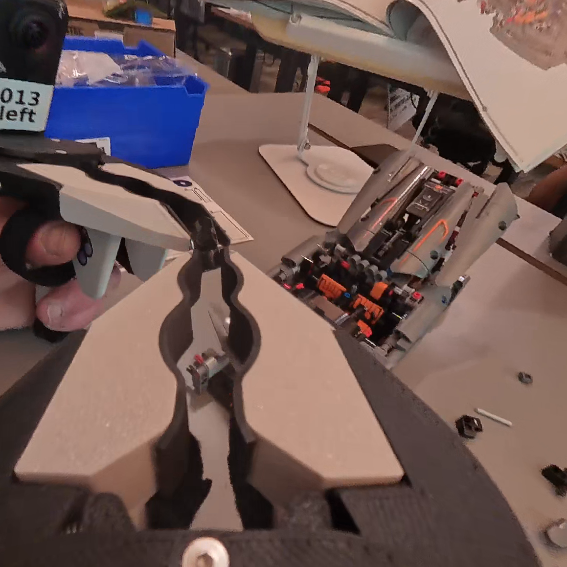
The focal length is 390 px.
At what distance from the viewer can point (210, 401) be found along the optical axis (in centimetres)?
26.5

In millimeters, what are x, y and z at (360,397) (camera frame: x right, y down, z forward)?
(14, 23, 81)

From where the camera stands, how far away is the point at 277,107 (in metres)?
0.799

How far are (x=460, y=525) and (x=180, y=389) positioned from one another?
0.050 meters

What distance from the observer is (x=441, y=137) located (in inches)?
78.92

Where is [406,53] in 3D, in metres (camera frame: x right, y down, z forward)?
(0.116, -0.231, 0.433)

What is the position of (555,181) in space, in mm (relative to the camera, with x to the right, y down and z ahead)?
(584, -227, 1021)

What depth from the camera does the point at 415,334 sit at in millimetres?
310

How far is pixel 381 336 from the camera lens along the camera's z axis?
331 millimetres

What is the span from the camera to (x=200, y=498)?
217 millimetres

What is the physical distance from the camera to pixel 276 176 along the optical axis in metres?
0.562

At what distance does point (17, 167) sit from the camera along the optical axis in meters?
0.172

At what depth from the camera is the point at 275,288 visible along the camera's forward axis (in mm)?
111

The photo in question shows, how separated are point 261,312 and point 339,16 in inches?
18.51
